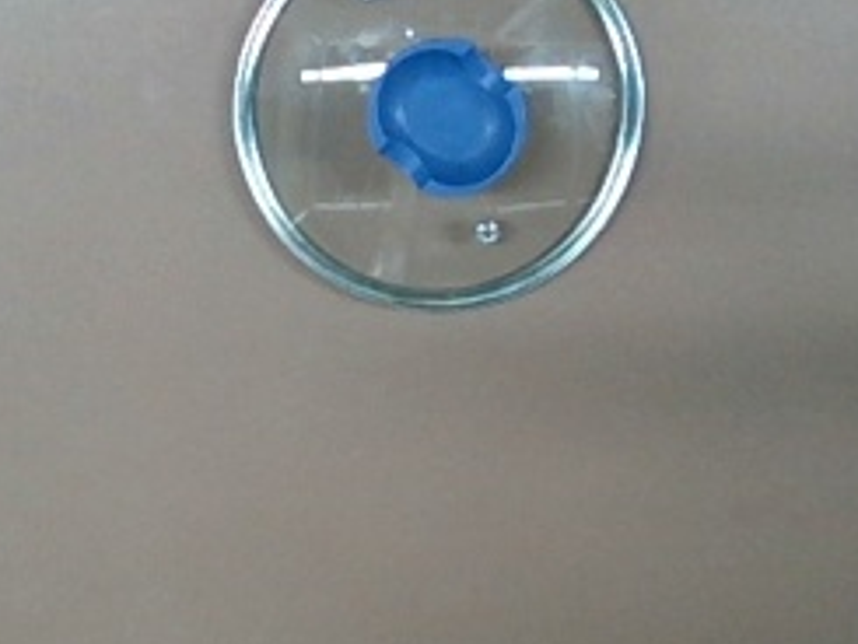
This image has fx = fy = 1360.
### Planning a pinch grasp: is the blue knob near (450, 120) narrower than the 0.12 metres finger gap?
Yes.

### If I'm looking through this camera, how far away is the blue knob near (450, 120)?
0.520 metres.

